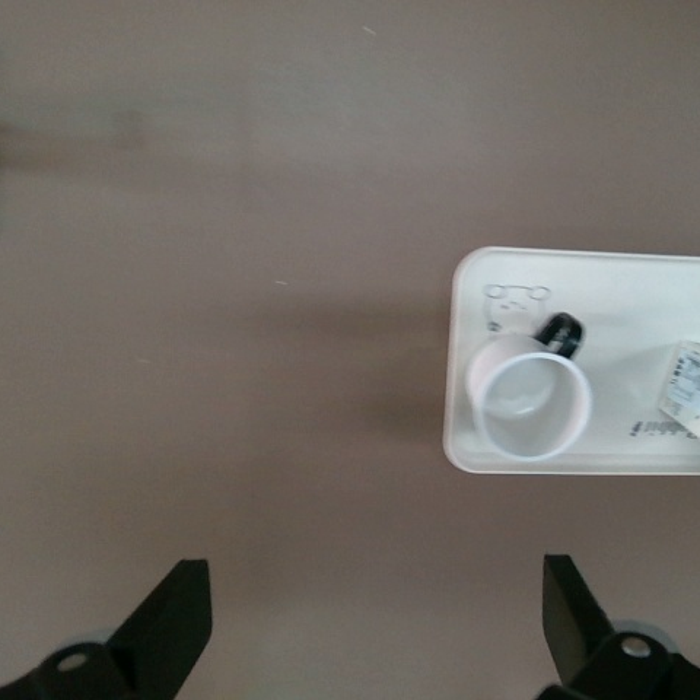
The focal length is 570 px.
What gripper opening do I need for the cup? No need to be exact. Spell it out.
four inches
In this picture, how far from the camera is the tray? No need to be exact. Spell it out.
twenty-one inches
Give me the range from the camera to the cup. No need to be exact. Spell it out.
twenty-one inches
